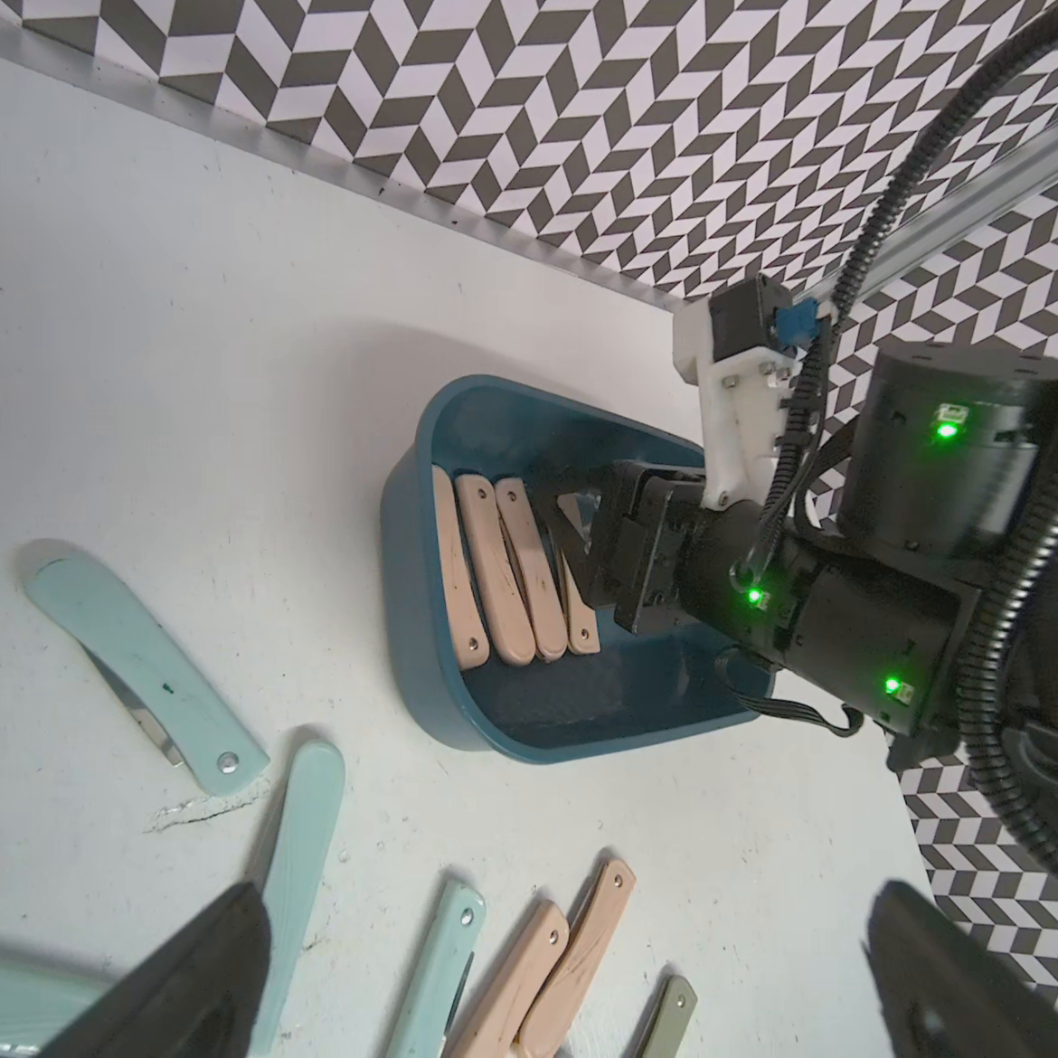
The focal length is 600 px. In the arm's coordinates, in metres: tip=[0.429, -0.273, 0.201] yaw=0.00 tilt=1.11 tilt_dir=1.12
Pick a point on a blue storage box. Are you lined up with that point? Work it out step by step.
Blue storage box: at (638, 694)
Going straight down, the gripper lands at: (212, 887)
Offset right in the image ~ 0.234 m
Offset up in the image ~ 0.105 m
Image right, in the arm's axes = (cos(yaw), sin(yaw)) = (cos(0.00), sin(0.00)) = (1.000, 0.000)
Image up, in the arm's axes = (-sin(yaw), cos(yaw)) = (0.000, 1.000)
Move = offset right * image right + offset up * image up = 0.234 * (1.000, 0.000) + 0.105 * (0.000, 1.000) = (0.234, 0.105) m
Goal = tip + move = (0.429, -0.273) + (0.234, 0.105) = (0.663, -0.168) m
Length of the move = sqrt(0.234**2 + 0.105**2) = 0.256 m
Lined up (within 0.02 m)? 0.256 >= 0.02, so no
